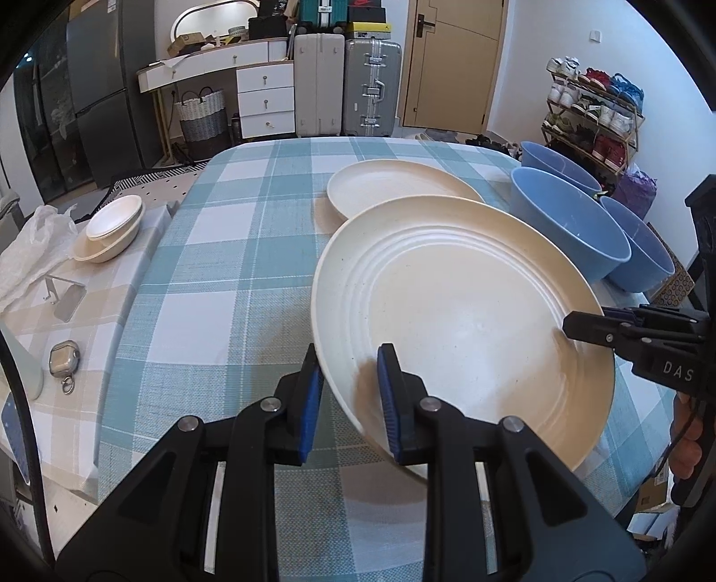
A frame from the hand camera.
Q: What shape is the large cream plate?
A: Round, with a raised rim
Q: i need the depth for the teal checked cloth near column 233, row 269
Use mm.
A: 303 millimeters
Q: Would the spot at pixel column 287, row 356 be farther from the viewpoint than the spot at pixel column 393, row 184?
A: No
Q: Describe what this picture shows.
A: A black gripper is in front of a large cream plate tilted up over a table with a blue and white checked cloth, with another plate and blue bowls behind it, and suitcases, a door and a shoe rack in the background.
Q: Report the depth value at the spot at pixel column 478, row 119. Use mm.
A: 2618 millimeters
